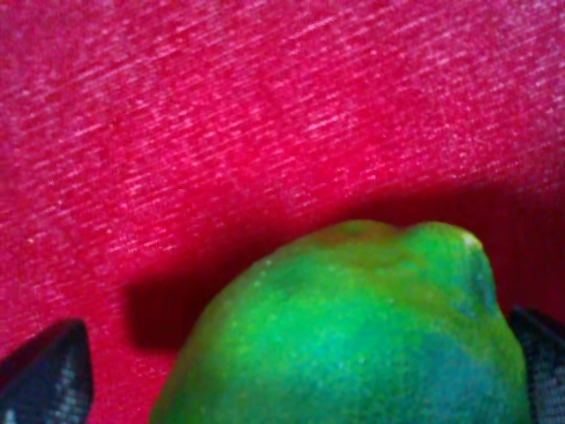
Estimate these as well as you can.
What planar nudge makes the fingers point straight at the fruit at (x=353, y=336)? Right by 0.2in; up by 1.2in.
